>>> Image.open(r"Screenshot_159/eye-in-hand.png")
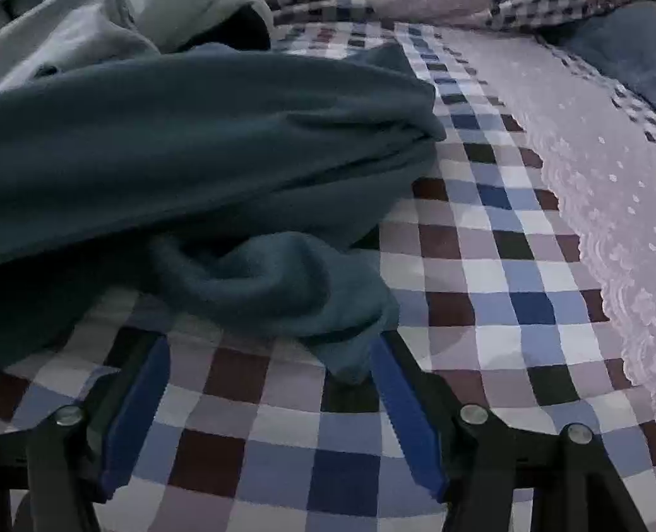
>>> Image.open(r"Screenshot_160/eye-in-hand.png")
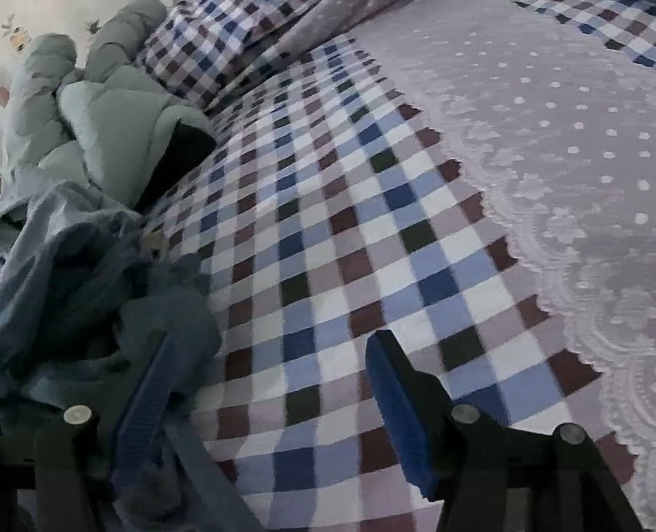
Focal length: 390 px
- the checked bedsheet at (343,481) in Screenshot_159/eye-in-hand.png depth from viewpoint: 12.4 centimeters.
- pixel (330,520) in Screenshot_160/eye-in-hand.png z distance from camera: 15.4 centimeters.
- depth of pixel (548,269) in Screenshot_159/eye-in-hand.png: 21.0 centimeters.
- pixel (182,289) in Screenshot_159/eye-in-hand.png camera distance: 15.7 centimeters.
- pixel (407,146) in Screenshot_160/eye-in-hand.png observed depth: 33.0 centimeters.
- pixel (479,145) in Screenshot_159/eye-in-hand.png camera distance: 29.4 centimeters.
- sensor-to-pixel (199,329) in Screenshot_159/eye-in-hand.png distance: 17.6 centimeters.
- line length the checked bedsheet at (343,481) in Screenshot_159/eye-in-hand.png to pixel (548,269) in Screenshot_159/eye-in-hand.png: 17.0 centimeters.
